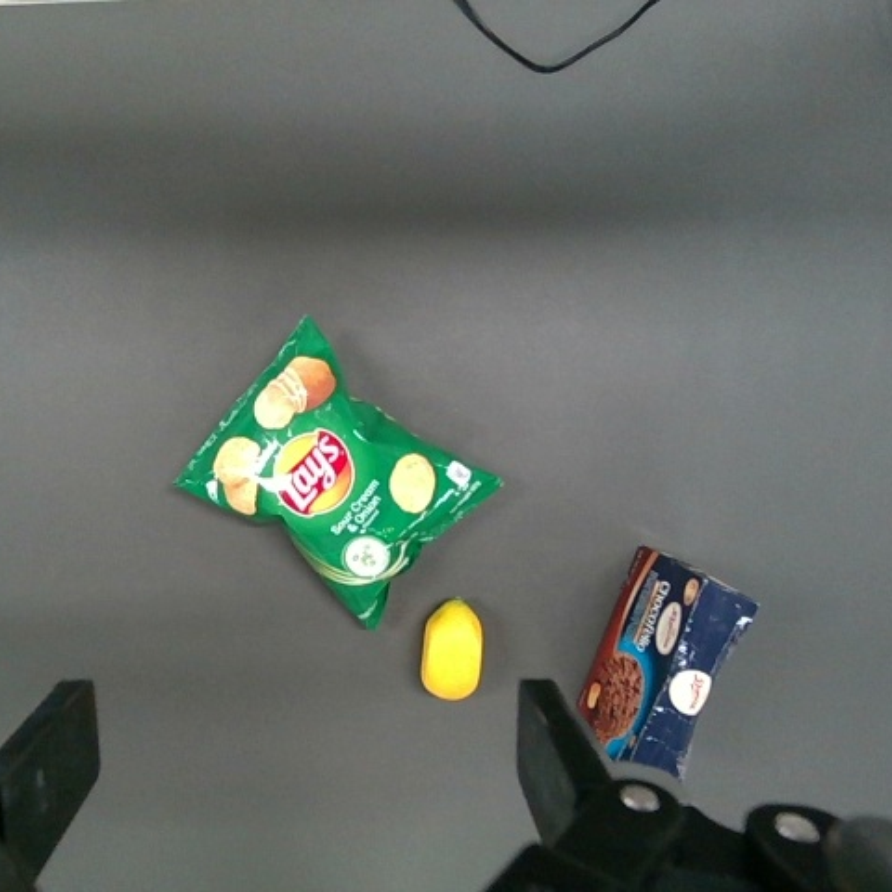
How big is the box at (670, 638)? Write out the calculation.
Actual size ≈ 16.2 cm
Edges: (617, 758), (701, 572)
Apparent size = √((701 - 617)² + (758 - 572)²) = 204 px
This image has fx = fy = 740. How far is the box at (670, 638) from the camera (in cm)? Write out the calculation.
Depth = focal length × actual size / apparent size = 740 × 16.2 / 204 = 58.8 cm
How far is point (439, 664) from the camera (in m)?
0.580
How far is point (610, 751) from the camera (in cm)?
59.4
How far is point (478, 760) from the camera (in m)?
0.625
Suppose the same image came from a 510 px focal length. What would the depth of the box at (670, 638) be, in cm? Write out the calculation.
Depth = focal length × actual size / apparent size = 510 × 16.2 / 204 = 40.5 cm
